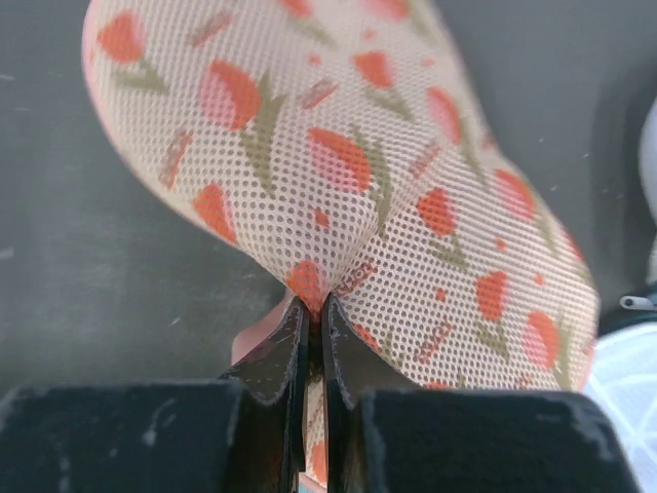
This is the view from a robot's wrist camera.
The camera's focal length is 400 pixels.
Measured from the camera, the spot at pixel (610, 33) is 24.1 cm away.
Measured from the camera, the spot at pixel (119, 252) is 24.8 cm away.
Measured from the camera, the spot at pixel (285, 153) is 14.1 cm away.
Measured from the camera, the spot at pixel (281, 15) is 17.4 cm away.
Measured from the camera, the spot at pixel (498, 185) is 20.3 cm away.
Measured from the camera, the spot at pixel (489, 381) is 16.5 cm away.
